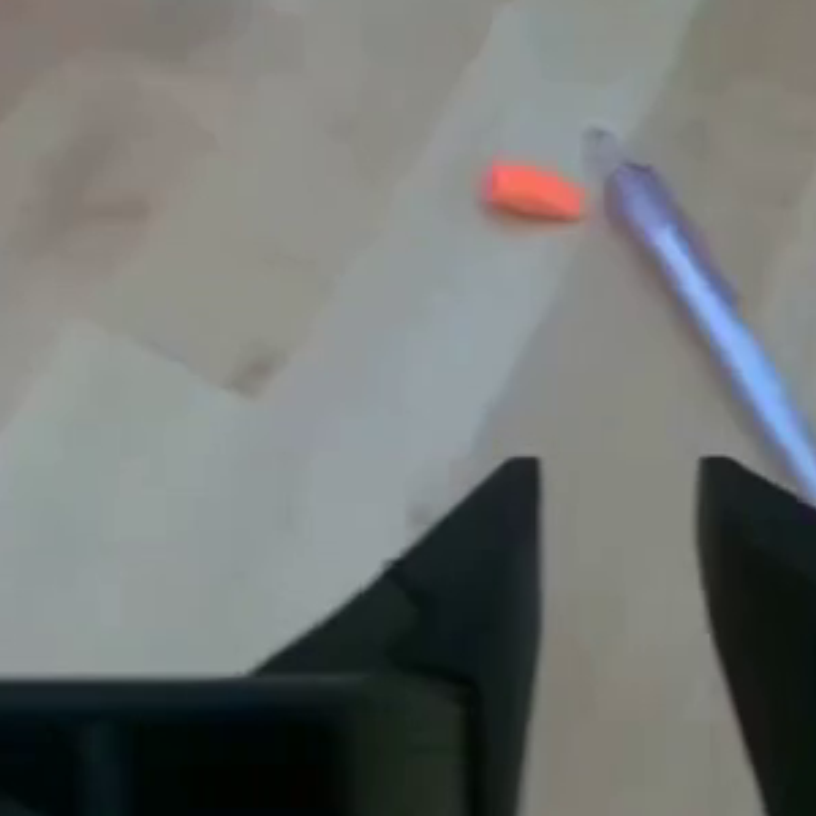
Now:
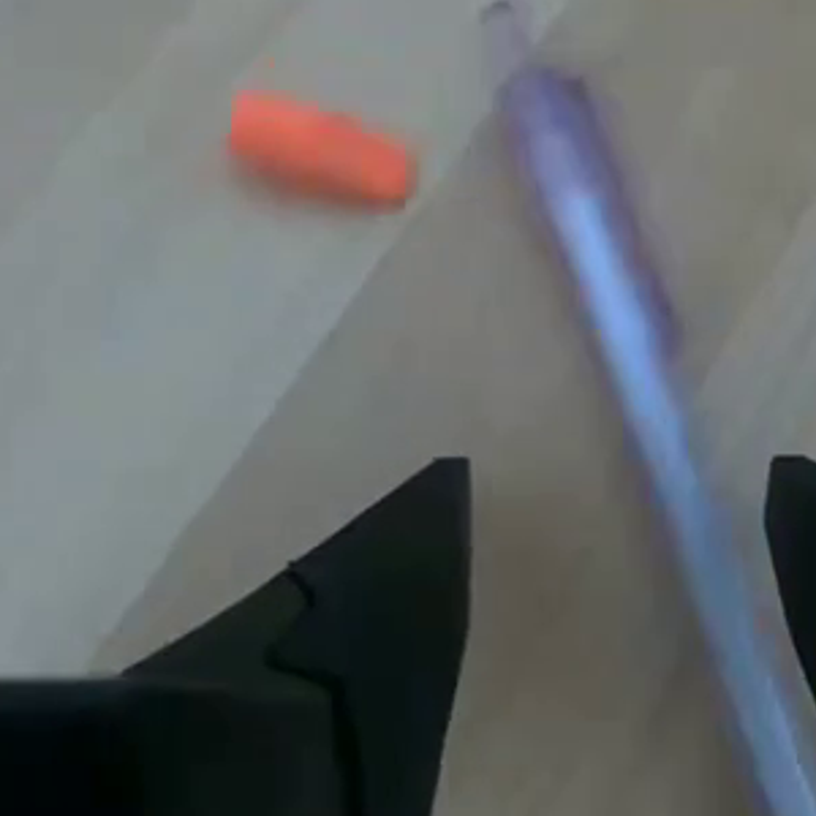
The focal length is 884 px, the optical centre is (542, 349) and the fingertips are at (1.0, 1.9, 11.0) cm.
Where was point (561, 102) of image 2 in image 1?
[642, 178]
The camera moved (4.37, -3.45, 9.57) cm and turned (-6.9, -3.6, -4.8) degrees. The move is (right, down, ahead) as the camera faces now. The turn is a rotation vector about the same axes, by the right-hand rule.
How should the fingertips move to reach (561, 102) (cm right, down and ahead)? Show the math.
Match in image 1: (642, 178)
Lens distortion: small
With the camera's turn undone = (642, 178) rotated by (6.9, 3.6, 4.8) degrees = (722, 74)
Disparity in x = 722 - 561 = 161 px
Pixels from centre = 722 - 542 = 180 px
Depth = (focal length · move right - pixels from centre · move ahead) / disparity = (884 · 4.37 - 180 · 9.57) / 161 = (3863.08 - 1722.6) / 161 = 2140.48 / 161 = 13.3 cm
Right of the camera = (x - centre x) · depth / focal length = (561 - 542) · 13.3 / 884 = 0.3 cm
Down from the camera = (y - centre y) · depth / focal length = (102 - 349) · 13.3 / 884 = -3.7 cm
Offset = (right, down, depth) - fingertips = (0.3, -3.7, 13.3) - (1.0, 1.9, 11.0) = (-0.7, -5.6, 2.3) cm
Is that point where the fingertips would close? no
